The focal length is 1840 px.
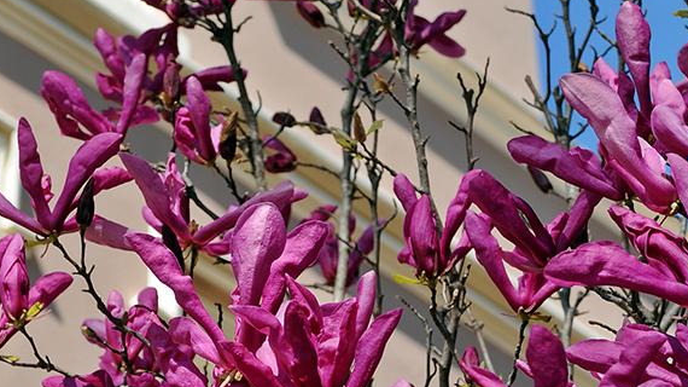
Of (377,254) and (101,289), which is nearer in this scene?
(377,254)

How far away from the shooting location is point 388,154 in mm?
9154

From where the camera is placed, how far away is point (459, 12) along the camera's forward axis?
4270 mm

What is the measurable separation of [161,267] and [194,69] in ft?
18.1

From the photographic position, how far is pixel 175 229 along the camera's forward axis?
9.05ft

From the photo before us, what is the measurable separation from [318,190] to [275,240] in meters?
6.30

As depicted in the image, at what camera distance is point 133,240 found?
2.44 meters

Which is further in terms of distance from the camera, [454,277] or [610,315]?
[610,315]

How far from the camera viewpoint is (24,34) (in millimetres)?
7335

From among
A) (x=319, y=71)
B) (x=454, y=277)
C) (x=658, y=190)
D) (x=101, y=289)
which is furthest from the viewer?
(x=319, y=71)

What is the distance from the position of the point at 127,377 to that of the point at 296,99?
17.9 ft

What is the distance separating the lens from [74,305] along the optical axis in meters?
6.76

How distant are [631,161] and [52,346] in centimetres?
476

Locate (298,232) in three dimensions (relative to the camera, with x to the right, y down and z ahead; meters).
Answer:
(-0.05, 0.05, 2.13)

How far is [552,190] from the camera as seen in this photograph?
3800 mm

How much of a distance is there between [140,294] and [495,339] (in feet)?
18.0

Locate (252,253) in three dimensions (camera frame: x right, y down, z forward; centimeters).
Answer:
(-10, 7, 203)

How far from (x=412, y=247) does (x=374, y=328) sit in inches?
34.7

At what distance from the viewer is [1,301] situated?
10.2ft

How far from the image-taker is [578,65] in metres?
3.94

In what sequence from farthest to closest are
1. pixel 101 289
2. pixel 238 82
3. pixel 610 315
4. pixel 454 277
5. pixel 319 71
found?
pixel 610 315 > pixel 319 71 > pixel 101 289 > pixel 238 82 > pixel 454 277

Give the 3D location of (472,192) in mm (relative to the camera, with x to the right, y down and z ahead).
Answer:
(153, -1, 2205)

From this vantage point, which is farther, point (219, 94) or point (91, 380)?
point (219, 94)
